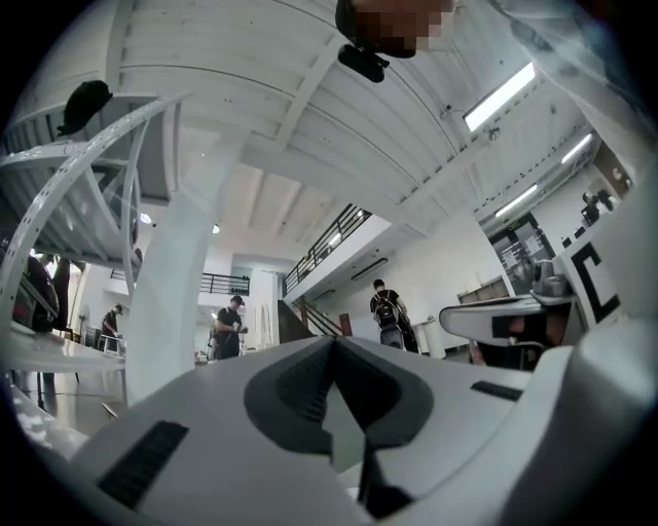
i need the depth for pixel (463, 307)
12 cm

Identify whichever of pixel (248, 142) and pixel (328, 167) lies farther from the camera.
pixel (328, 167)

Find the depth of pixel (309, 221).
510 cm

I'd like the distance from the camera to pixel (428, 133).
137 cm

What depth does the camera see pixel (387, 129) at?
135 cm

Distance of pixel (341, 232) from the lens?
370 cm

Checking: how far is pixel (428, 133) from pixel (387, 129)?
57 cm

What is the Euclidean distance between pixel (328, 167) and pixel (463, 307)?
189 cm

